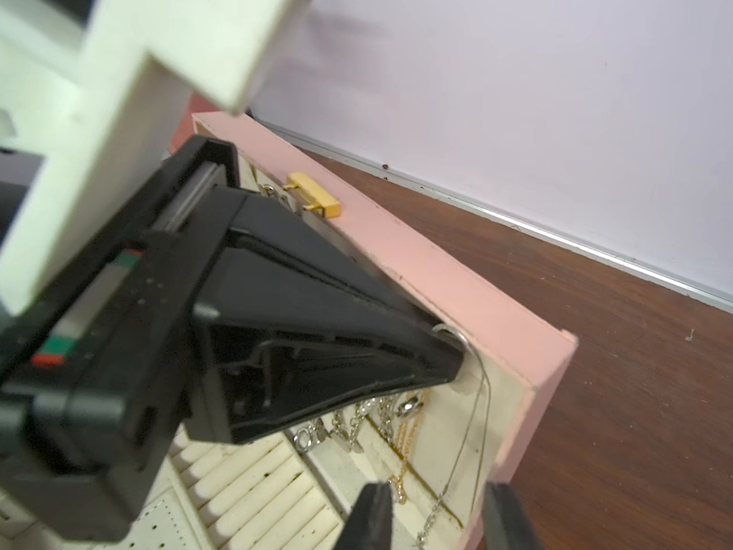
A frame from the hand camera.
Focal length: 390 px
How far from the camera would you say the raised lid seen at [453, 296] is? About 13 cm
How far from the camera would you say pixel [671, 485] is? About 29 cm
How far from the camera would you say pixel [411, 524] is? About 22 cm
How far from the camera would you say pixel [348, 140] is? About 69 cm
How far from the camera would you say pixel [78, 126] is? About 8 cm
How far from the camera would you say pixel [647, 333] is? About 39 cm
